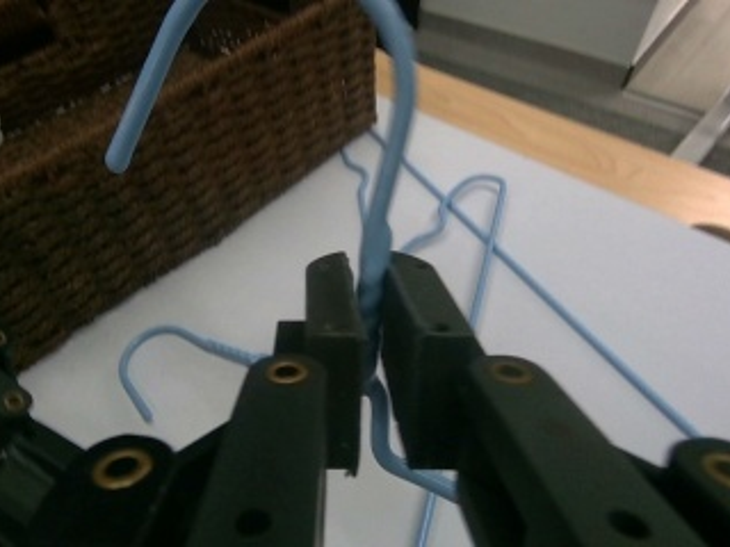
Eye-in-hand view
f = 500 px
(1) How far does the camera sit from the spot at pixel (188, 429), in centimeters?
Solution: It's about 27.0 centimeters away.
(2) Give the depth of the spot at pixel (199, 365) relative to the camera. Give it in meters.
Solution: Depth: 0.295 meters.
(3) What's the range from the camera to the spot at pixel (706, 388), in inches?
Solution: Estimated at 11.4 inches.
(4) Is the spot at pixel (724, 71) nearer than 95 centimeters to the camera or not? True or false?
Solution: False.
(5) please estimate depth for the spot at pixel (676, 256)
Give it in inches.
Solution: The spot at pixel (676, 256) sits about 13.7 inches away.
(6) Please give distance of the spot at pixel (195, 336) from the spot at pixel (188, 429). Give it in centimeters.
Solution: Roughly 5.9 centimeters.
